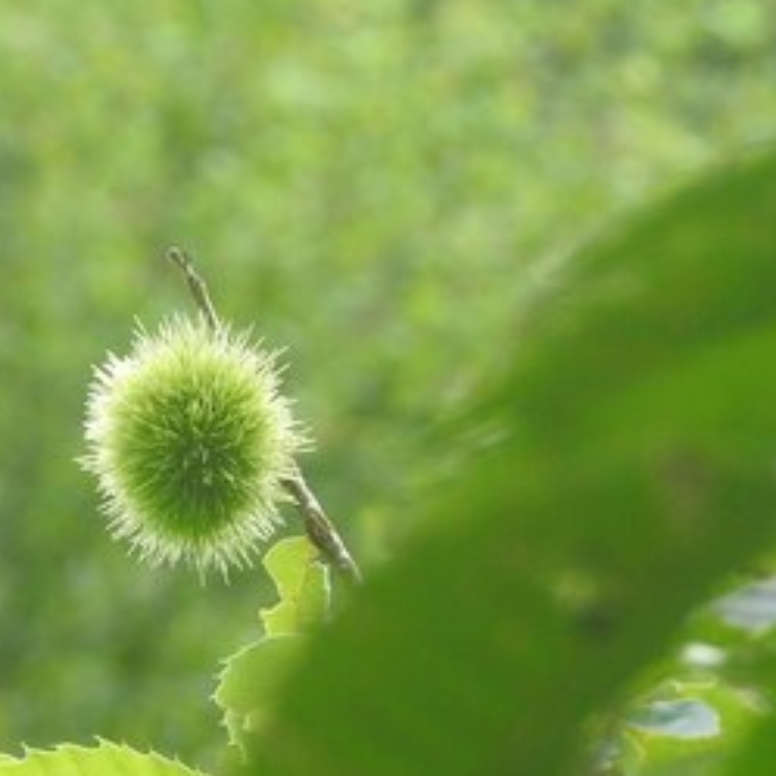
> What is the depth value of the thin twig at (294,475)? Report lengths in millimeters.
834 mm
